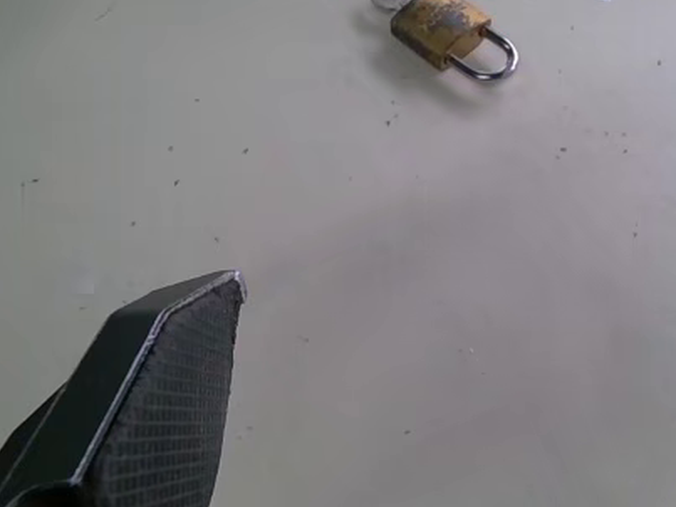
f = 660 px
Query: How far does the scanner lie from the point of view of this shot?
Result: I'd need a view that shows the scanner, and this one doesn't.
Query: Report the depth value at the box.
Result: This photo doesn't show any box.
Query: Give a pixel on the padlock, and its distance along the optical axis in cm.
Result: x=448, y=29, 21 cm
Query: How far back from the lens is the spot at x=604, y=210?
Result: Approx. 17 cm
